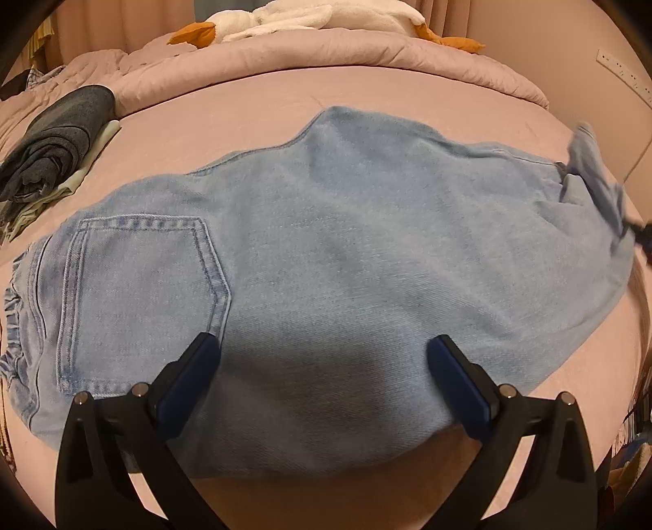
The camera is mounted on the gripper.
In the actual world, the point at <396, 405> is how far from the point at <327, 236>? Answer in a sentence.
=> The straight-line distance between the point at <396, 405> and the point at <327, 236> is 8.4 centimetres.
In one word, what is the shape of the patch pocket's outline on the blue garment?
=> pentagon
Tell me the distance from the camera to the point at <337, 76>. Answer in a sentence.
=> The depth at the point at <337, 76> is 32.3 centimetres.
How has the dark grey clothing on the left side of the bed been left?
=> rolled or folded up
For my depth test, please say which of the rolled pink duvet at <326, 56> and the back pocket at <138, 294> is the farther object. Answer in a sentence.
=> Between the back pocket at <138, 294> and the rolled pink duvet at <326, 56>, the one that lies farther from the camera is the rolled pink duvet.
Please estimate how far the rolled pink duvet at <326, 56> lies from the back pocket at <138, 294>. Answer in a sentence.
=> A string stretched from the rolled pink duvet at <326, 56> to the back pocket at <138, 294> would measure 47.5 centimetres.
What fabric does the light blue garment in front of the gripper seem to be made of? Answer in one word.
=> denim
